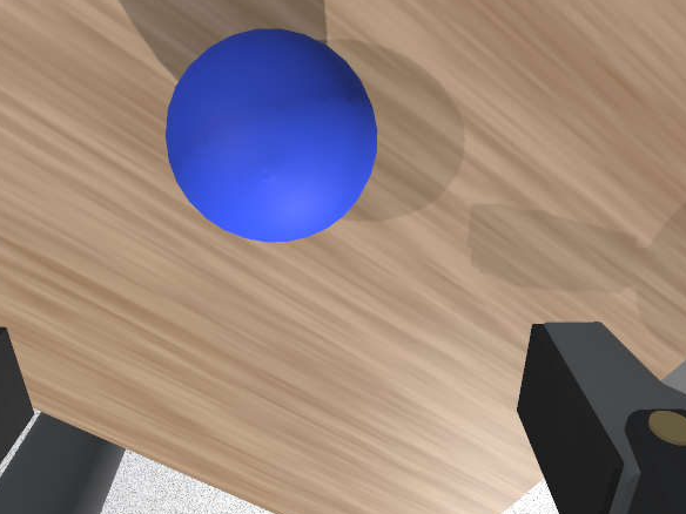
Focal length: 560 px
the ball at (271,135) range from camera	5.8 inches
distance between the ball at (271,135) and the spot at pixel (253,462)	8.0 inches
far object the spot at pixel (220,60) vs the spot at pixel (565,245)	The spot at pixel (565,245)
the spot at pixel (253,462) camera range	11.5 inches
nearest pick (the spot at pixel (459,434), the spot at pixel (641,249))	The spot at pixel (641,249)
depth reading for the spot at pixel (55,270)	9.2 inches
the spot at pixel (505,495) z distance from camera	12.3 inches
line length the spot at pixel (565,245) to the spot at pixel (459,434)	4.5 inches
